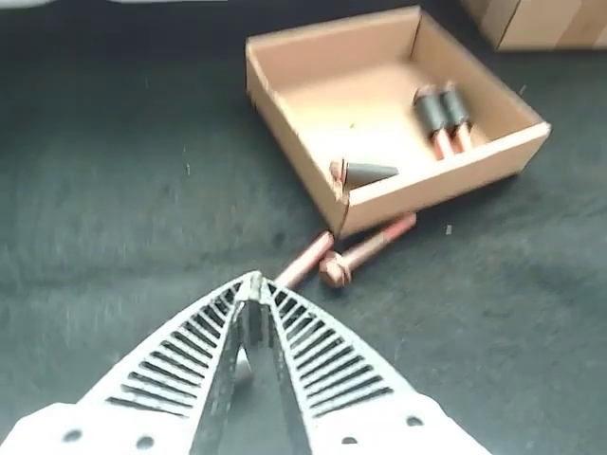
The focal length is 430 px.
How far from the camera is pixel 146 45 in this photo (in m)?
0.358

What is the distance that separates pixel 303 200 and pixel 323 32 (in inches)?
5.29

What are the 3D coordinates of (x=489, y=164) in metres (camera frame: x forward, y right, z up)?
(0.277, 0.125, 0.036)

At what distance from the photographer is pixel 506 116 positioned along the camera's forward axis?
0.304 m

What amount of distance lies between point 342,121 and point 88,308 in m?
0.216

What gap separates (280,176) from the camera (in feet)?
0.962

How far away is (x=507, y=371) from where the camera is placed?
23.1cm

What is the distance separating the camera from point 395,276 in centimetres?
25.8

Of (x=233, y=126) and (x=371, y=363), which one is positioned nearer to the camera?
(x=371, y=363)

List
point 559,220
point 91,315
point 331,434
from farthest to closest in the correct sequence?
point 559,220
point 91,315
point 331,434

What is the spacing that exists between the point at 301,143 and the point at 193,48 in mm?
161

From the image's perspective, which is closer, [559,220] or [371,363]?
[371,363]

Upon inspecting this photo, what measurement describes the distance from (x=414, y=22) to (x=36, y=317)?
336 mm

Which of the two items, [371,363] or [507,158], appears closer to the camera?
[371,363]

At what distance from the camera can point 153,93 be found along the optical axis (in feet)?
1.072

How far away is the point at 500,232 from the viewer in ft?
0.937

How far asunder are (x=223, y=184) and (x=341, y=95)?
13.2cm

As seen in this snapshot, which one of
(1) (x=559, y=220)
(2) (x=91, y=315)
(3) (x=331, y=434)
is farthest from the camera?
(1) (x=559, y=220)

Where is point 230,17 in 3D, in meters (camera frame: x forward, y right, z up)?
(0.397, -0.058, 0.186)

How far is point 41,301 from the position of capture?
22.5 centimetres

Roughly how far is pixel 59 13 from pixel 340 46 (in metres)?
0.244

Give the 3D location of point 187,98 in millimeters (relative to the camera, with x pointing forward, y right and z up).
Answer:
(329, -81, 93)

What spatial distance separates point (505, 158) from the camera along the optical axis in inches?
11.11
